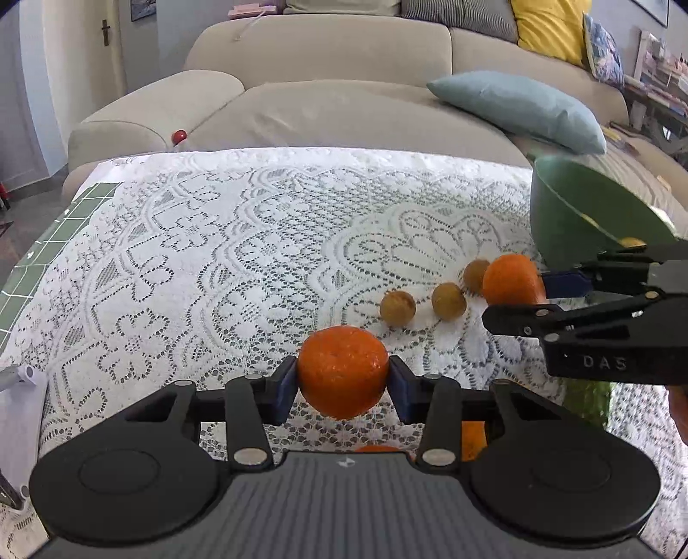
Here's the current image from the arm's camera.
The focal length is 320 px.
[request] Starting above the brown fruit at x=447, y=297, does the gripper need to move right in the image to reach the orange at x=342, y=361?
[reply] no
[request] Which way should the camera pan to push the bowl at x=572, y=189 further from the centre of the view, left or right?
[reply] left
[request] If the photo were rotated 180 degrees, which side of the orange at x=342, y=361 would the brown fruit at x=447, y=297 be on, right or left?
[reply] left
